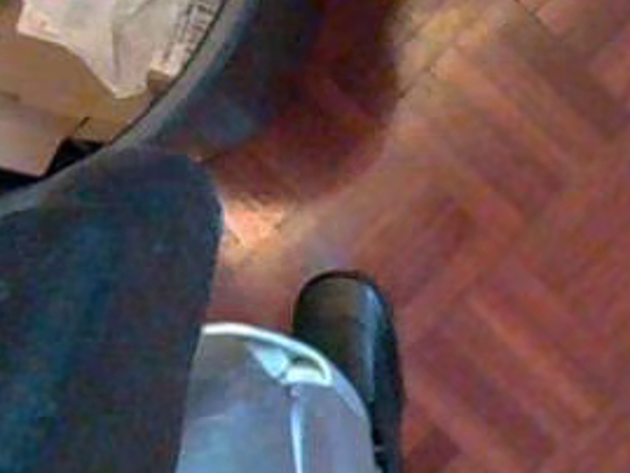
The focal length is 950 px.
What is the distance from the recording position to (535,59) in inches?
24.52

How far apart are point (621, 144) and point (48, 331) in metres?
0.597

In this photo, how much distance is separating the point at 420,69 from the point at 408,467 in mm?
272

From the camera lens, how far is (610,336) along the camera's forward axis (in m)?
0.626

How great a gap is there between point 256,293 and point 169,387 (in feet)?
1.915

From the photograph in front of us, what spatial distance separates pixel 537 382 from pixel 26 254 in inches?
23.56

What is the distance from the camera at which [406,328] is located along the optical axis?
0.651m

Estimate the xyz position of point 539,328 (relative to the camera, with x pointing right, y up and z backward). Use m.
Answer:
(0.152, -0.063, -0.635)

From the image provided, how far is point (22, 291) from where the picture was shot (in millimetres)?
69

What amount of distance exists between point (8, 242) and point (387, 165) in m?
0.578

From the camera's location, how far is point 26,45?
52.8cm

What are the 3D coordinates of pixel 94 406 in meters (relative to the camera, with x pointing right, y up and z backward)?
(-0.015, -0.012, -0.068)

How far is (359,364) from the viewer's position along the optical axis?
597 millimetres

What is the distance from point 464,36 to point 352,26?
74 mm

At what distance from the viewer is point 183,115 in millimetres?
402

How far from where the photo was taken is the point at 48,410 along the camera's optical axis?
0.206 feet

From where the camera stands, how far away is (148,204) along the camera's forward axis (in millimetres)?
83

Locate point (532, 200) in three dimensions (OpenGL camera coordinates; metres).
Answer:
(0.145, 0.025, -0.630)
